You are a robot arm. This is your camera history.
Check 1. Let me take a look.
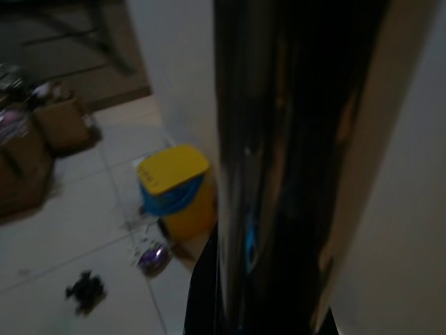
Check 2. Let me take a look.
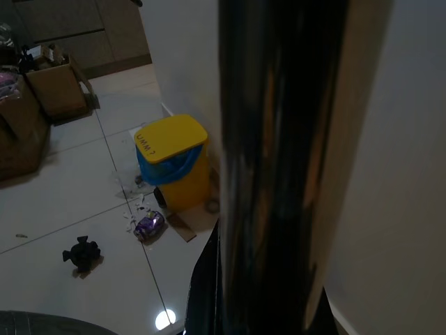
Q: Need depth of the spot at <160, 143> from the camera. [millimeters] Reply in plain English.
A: Around 984 millimetres.
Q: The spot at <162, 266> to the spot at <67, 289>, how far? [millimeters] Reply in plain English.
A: Looks like 303 millimetres.
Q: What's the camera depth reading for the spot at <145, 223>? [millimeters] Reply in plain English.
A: The spot at <145, 223> sits about 996 millimetres away.
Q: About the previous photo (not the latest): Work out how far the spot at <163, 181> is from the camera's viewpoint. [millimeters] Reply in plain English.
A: 956 millimetres or so.
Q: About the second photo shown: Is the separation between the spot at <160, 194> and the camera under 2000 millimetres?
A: yes
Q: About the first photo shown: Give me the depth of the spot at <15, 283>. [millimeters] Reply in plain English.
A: The spot at <15, 283> sits about 1020 millimetres away.
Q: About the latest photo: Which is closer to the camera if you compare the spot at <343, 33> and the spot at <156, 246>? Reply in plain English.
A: Closer: the spot at <343, 33>
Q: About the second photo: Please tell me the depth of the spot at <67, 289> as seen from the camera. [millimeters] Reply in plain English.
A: The depth is 882 millimetres.
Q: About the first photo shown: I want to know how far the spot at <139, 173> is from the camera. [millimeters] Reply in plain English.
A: Close to 1011 millimetres.
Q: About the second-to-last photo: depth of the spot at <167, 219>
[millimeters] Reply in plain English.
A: About 1000 millimetres.
